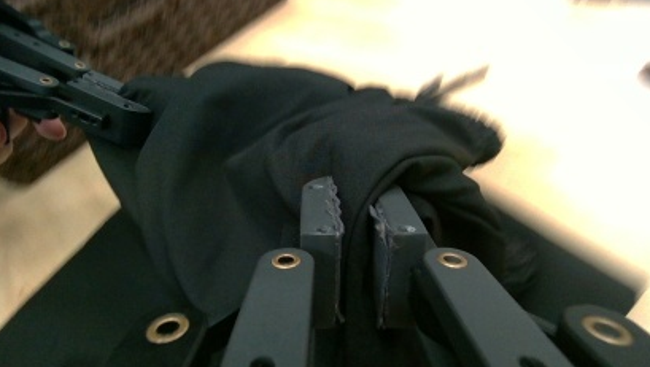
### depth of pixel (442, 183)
0.100m

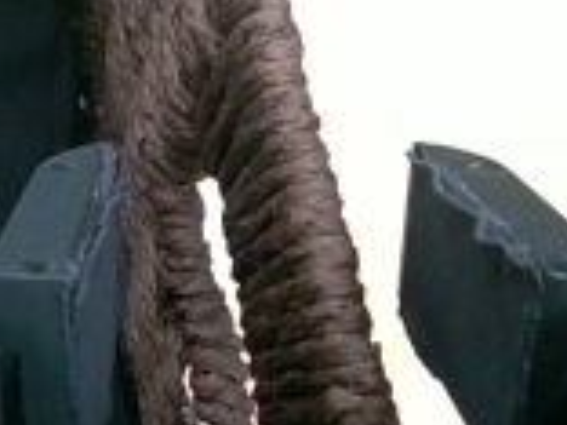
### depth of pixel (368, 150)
0.237m

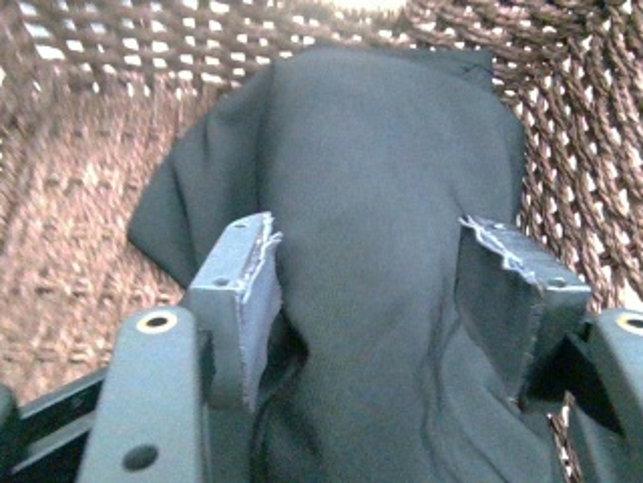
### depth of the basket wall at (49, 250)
0.179m

